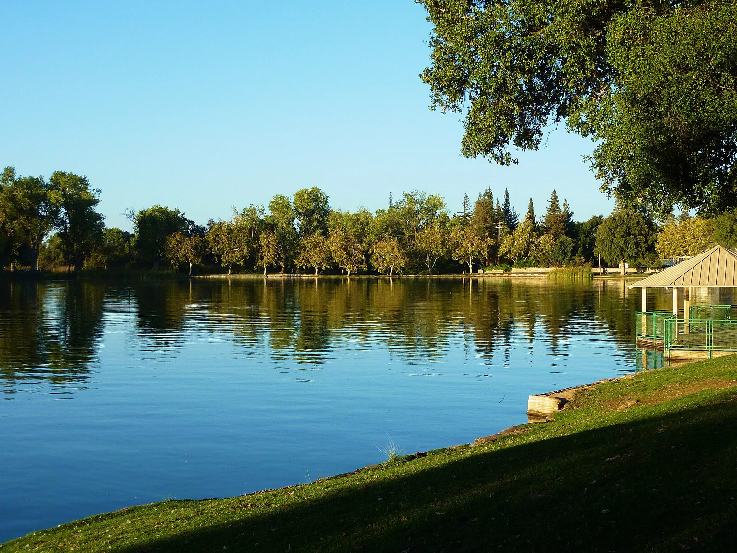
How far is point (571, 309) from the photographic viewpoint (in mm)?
56396

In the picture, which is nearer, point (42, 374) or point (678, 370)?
point (678, 370)

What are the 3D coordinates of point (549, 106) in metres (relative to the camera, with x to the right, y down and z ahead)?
(4.40, -4.12, 17.46)

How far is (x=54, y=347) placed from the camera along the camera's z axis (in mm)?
36465

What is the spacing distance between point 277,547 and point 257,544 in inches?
15.4

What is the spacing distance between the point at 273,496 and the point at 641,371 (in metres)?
14.8

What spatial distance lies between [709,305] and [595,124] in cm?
2584

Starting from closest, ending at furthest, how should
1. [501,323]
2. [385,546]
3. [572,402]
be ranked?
1. [385,546]
2. [572,402]
3. [501,323]

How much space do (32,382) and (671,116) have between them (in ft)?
76.3

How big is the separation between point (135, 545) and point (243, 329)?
35.8 meters

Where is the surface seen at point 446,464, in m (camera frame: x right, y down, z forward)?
(1.30, 3.13, 12.23)

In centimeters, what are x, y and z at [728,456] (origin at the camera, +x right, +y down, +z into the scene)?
(430, 215, 859)

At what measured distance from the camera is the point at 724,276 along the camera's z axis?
2976cm

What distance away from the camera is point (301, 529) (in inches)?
362

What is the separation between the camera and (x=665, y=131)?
1265cm

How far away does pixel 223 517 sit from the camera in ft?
34.7

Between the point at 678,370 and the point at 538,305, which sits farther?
the point at 538,305

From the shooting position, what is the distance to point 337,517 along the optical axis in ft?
31.1

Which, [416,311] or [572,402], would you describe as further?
[416,311]

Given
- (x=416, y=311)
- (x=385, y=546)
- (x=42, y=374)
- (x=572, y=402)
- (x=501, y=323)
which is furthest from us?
(x=416, y=311)

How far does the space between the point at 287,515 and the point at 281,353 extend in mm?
24554

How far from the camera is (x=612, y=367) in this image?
1120 inches

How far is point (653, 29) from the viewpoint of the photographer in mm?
12681
